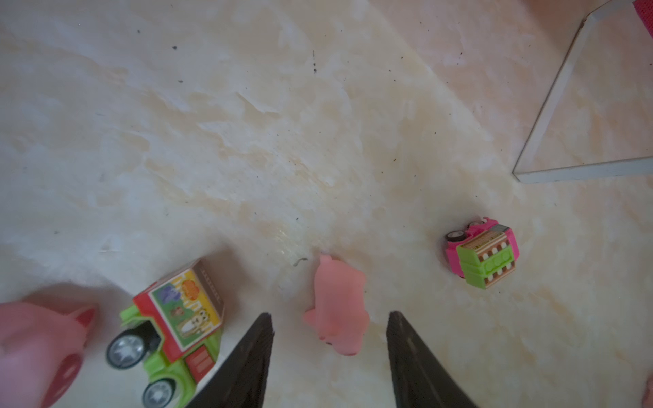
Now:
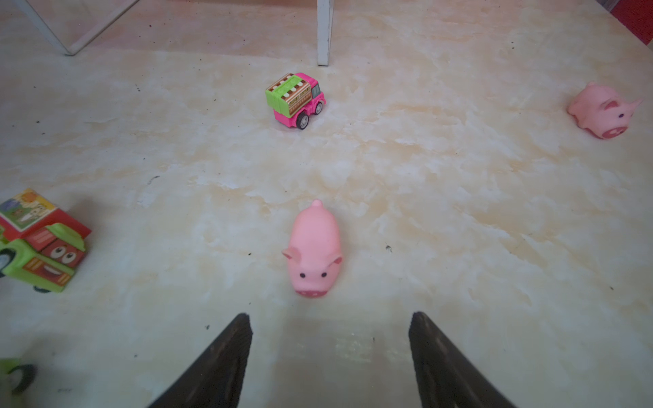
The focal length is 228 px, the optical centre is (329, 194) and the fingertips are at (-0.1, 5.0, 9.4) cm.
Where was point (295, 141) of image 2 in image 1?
[446, 286]
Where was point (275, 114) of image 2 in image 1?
[449, 246]
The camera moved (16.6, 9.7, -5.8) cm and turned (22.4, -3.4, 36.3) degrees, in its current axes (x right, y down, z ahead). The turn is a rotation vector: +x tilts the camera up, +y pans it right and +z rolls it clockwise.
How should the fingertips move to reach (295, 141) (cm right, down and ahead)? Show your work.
Same point in image 1: (446, 286)
Lens distortion: small
With the camera's turn undone = (446, 286) rotated by (-22.4, 3.4, -36.3) degrees = (559, 288)
Shift in x = 559 - 295 = 264 px
Pixels from centre = 559 - 329 = 230 px
Depth = (focal length × move right - pixels from centre × move ahead) / shift = (228 × 16.6 - 230 × (-5.8)) / 264 = (3784.8 - (-1334)) / 264 = 5118.8 / 264 = 19.4 cm
Right of the camera ≈ -2.9 cm
Down from the camera ≈ -4.1 cm
From the fingertips = (right, down, depth) - fingertips = (-2.9, -4.1, 19.4) - (-0.1, 5.0, 9.4) = (-2.8, -9.1, 10.0) cm
Between the fingers? no
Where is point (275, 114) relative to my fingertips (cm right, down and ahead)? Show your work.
Same point in image 1: (449, 246)
Lens distortion: small
With the camera's turn undone = (449, 246) rotated by (-22.4, 3.4, -36.3) degrees = (518, 245)
Shift in x = 518 - 275 = 243 px
Pixels from centre = 518 - 329 = 189 px
Depth = (focal length × move right - pixels from centre × move ahead) / shift = (228 × 16.6 - 189 × (-5.8)) / 243 = (3784.8 - (-1096.2)) / 243 = 4881 / 243 = 20.1 cm
Right of the camera ≈ -4.8 cm
Down from the camera ≈ -6.6 cm
From the fingertips = (right, down, depth) - fingertips = (-4.8, -6.6, 20.1) - (-0.1, 5.0, 9.4) = (-4.7, -11.6, 10.7) cm
Between the fingers? no
